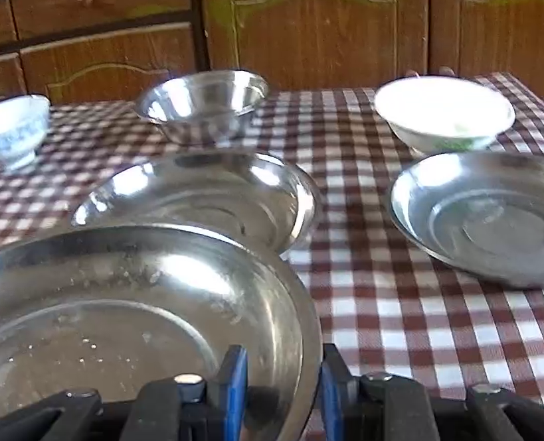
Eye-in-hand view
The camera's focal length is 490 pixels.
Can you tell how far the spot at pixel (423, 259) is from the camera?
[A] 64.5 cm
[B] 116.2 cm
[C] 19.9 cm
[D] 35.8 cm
[D] 35.8 cm
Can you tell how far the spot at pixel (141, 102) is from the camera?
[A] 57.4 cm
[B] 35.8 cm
[A] 57.4 cm
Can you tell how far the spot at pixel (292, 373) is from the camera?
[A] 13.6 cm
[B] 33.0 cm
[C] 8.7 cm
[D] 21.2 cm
[A] 13.6 cm
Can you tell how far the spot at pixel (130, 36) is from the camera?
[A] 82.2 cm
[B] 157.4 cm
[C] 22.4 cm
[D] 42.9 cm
[A] 82.2 cm
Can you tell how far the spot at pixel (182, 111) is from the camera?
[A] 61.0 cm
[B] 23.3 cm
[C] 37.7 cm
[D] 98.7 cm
[A] 61.0 cm
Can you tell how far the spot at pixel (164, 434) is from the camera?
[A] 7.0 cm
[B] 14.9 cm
[A] 7.0 cm
